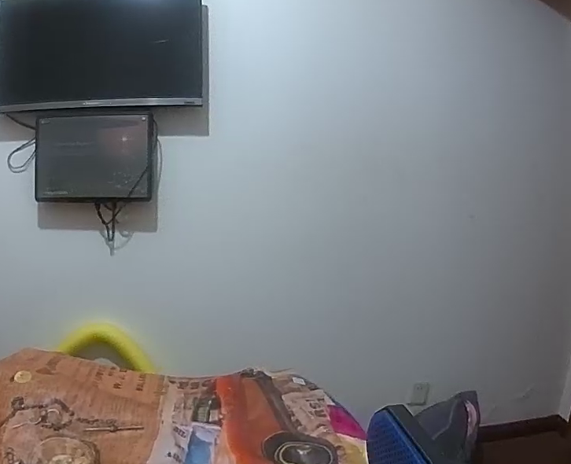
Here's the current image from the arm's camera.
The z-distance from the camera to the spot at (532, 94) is 1.8m.
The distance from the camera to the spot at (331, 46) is 1.7m.
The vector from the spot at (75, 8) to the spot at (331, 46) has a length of 0.9m.
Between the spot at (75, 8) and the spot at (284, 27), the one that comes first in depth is the spot at (75, 8).
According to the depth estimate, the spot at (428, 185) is 1.8m from the camera.
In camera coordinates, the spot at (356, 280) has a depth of 1.7m.
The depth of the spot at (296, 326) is 1.7m.
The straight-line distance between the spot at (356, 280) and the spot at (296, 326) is 0.3m.
